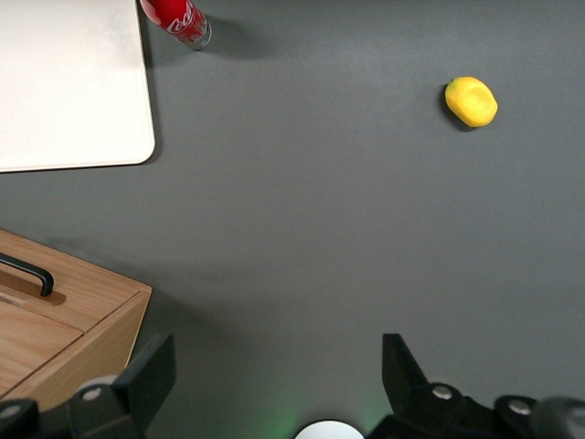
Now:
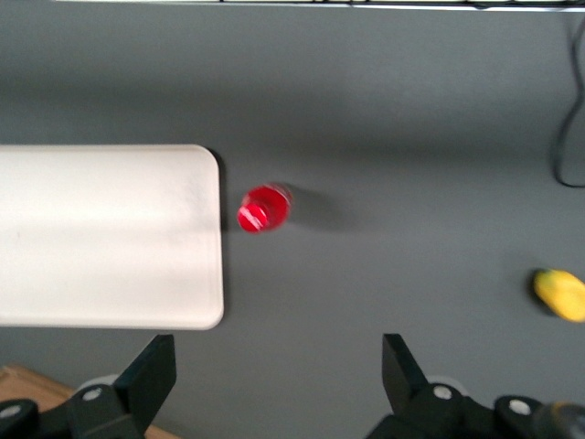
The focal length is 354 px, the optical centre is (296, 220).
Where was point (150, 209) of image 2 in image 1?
[78, 50]
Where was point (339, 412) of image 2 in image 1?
[272, 240]
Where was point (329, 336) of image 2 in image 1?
[256, 164]
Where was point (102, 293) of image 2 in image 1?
[43, 138]
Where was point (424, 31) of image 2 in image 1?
out of view
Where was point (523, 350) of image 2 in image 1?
[440, 167]
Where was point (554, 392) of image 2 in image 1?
[471, 207]
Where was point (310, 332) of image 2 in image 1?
[238, 161]
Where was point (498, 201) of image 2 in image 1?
[405, 17]
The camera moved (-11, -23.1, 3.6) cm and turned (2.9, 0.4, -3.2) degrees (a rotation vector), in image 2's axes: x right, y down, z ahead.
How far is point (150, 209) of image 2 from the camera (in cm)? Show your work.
In image 1: (78, 50)
Lens distortion: small
Without the rotation = (78, 50) rotated by (-2.9, -0.4, 3.2) degrees = (89, 59)
Shift in y = 59 − 209 = -150 px
Pixels from centre = 59 − 220 = -161 px
Depth = (focal length × move down − pixels from centre × move ahead) / shift = (354 × (-23.1) − (-161) × 3.6) / (-150) = (-8177.4 − (-579.6)) / (-150) = -7597.8 / (-150) = 50.7 cm
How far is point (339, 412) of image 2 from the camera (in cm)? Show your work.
In image 1: (272, 240)
Lens distortion: small
Without the rotation = (272, 240) rotated by (-2.9, -0.4, 3.2) degrees = (268, 257)
Shift in y = 257 − 412 = -155 px
Pixels from centre = 257 − 220 = 37 px
Depth = (focal length × move down − pixels from centre × move ahead) / shift = (354 × (-23.1) − 37 × 3.6) / (-155) = (-8177.4 − 133.2) / (-155) = -8310.6 / (-155) = 53.6 cm
